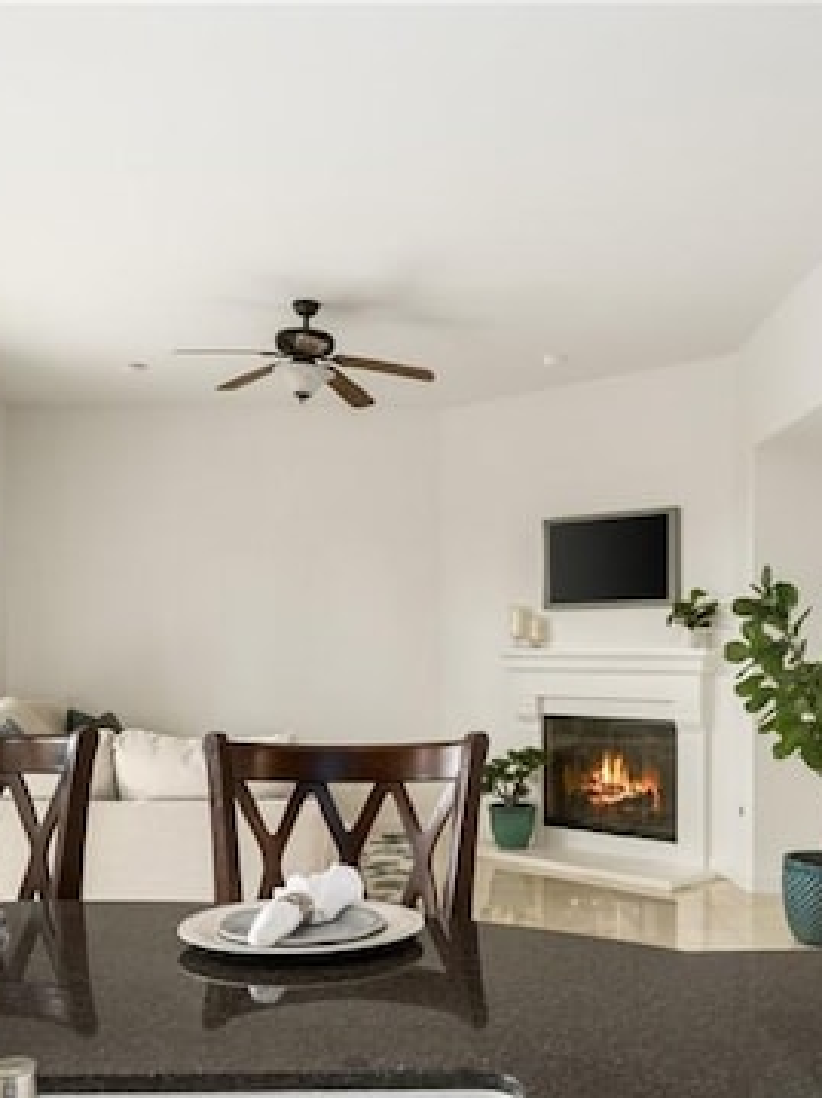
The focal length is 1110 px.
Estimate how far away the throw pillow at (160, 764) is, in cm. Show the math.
Opposite edges: (113, 764), (207, 765)
Physical span ≈ 29.9 cm
Apparent span = √((207 − 113)² + (765 − 764)²) = 94 px
Distance from the camera = focal length × physical span / apparent span = 1110 × 29.9 / 94 = 353.1 cm
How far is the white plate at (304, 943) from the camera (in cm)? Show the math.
Opposite edges: (176, 932), (424, 929)
Physical span ≈ 27.3 cm
Apparent span = √((424 − 176)² + (932 − 929)²) = 248 px
Distance from the camera = focal length × physical span / apparent span = 1110 × 27.3 / 248 = 122.2 cm
